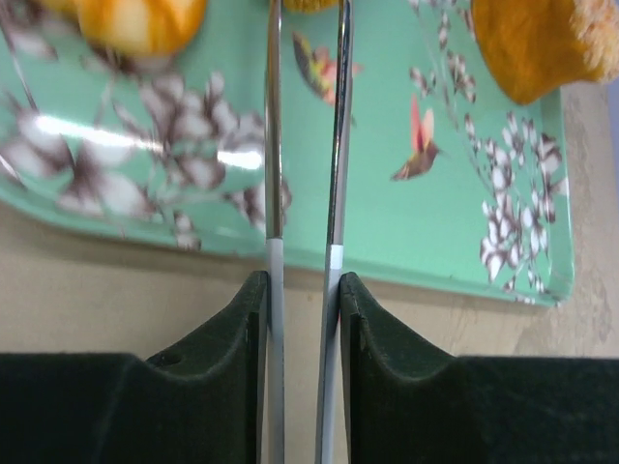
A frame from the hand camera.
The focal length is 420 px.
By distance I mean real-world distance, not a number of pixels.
Measured point to point, the spot at (493, 130) and the spot at (494, 288) are 13.2 cm apart.
The range from the camera to the spot at (321, 99) is 22.5 cm.
Depth-wise, of the spot at (594, 208) and the spot at (358, 305), the nearer is the spot at (358, 305).
The spot at (358, 305) lies at a distance from the spot at (594, 208) of about 50.8 cm.
Between the spot at (493, 130) and the spot at (365, 114), the greater distance from the camera belongs to the spot at (493, 130).
The depth at the spot at (191, 210) is 17.1 cm.
